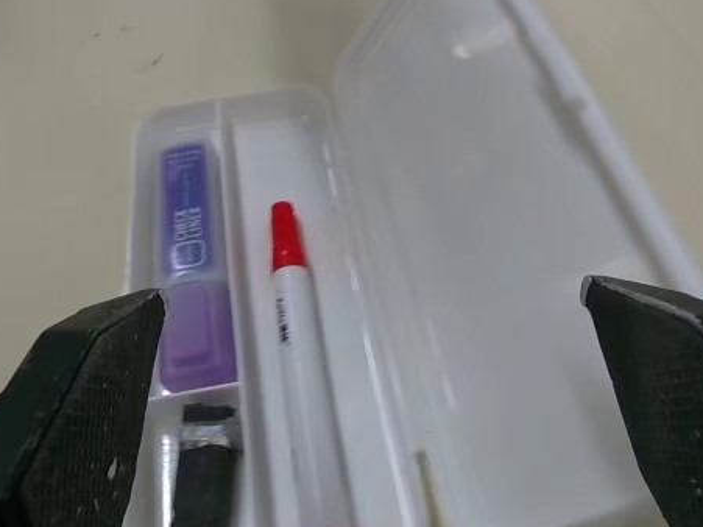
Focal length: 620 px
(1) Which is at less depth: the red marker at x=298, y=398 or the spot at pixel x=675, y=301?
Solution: the spot at pixel x=675, y=301
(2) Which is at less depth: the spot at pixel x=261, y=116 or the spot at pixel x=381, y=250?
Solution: the spot at pixel x=381, y=250
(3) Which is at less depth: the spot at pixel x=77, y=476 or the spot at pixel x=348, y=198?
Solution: the spot at pixel x=77, y=476
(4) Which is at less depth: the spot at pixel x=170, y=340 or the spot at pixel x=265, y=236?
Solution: the spot at pixel x=170, y=340
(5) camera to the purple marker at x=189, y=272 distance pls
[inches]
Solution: 8.6 in
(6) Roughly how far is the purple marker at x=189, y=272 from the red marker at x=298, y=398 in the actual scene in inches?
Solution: 2.4 in
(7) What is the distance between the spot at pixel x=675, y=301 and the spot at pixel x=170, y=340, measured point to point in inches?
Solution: 6.4 in
